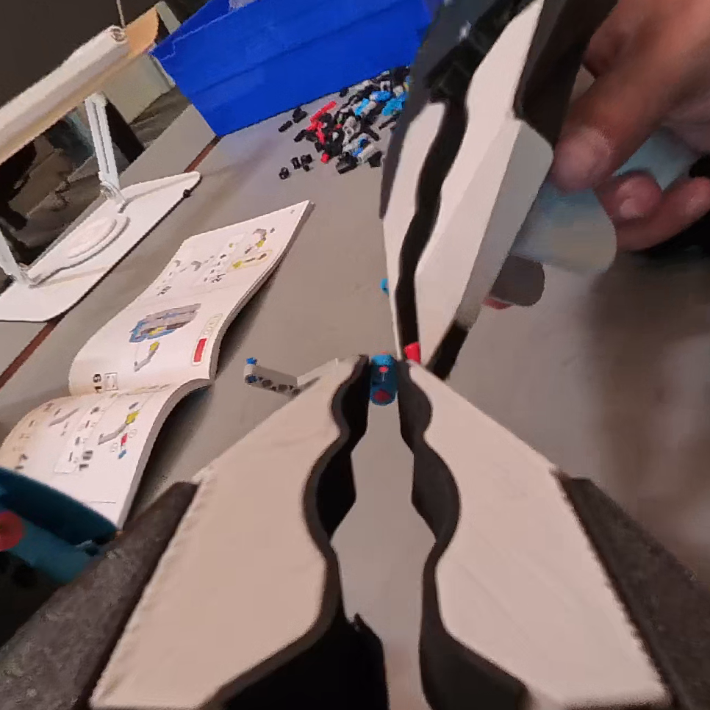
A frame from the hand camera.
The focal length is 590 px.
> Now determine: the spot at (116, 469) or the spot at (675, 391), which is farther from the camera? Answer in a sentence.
Comparing how far the spot at (116, 469) and the spot at (675, 391) are from the camera, the farther is the spot at (116, 469).
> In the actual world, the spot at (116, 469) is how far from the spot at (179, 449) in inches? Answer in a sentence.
The real-world distance between the spot at (116, 469) and the spot at (179, 449) is approximately 1.3 inches.
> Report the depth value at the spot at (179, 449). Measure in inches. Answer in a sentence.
The camera's distance to the spot at (179, 449) comes out to 12.5 inches.
